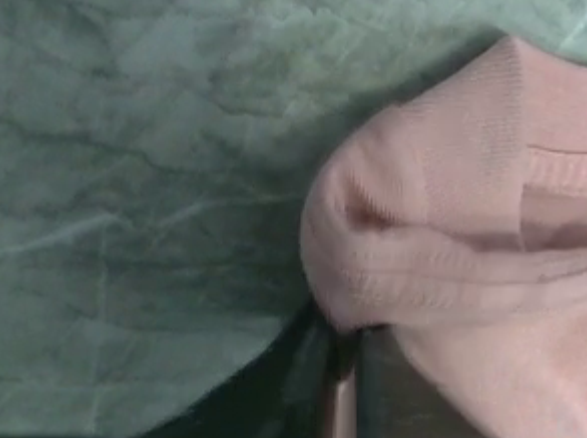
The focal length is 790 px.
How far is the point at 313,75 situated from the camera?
132 millimetres

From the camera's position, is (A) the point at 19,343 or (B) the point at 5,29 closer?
(B) the point at 5,29

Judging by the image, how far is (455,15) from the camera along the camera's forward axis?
0.137 m

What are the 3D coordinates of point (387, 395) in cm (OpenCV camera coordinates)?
(1.1, 2.1, 9.3)

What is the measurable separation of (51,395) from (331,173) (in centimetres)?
6.2

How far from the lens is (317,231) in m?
0.138

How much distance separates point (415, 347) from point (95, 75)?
8.0 cm

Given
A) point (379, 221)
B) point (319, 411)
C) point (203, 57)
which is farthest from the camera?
point (379, 221)

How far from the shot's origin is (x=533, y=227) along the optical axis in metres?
0.165

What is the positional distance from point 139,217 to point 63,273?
0.049ft

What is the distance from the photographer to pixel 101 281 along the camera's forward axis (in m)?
0.134

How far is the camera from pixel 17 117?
0.117 m

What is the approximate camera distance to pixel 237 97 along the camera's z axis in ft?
0.421

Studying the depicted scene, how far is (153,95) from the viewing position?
0.123m

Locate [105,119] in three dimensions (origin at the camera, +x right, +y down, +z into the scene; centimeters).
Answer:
(-2.8, -1.5, 12.2)

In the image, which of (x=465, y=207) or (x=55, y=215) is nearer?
(x=55, y=215)

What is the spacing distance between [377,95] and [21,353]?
74 mm

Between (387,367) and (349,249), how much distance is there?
39mm

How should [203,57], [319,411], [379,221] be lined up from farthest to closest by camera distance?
[379,221]
[203,57]
[319,411]

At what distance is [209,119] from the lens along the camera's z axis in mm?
128

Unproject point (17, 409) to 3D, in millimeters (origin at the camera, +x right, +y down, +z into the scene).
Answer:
(-47, 33, 139)

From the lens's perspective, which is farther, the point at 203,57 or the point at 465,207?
the point at 465,207

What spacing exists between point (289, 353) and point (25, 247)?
46 millimetres
